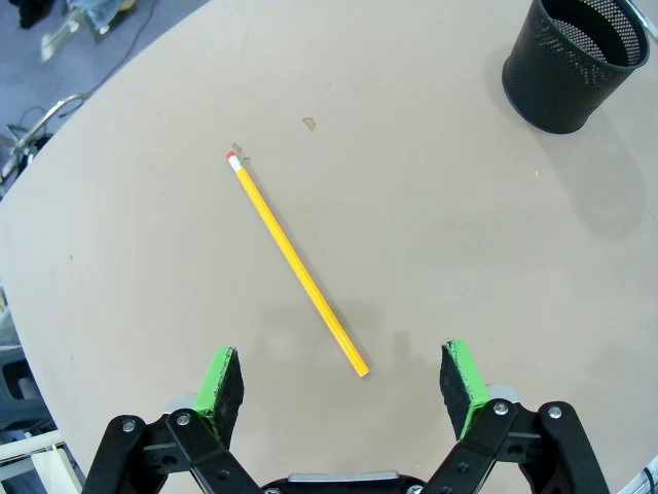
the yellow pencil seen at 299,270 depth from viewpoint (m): 0.248
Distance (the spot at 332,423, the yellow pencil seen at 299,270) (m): 0.109
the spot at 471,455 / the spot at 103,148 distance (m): 0.359
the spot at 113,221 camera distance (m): 0.284
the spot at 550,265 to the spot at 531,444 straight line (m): 0.177
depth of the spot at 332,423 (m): 0.240
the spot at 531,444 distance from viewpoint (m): 0.087
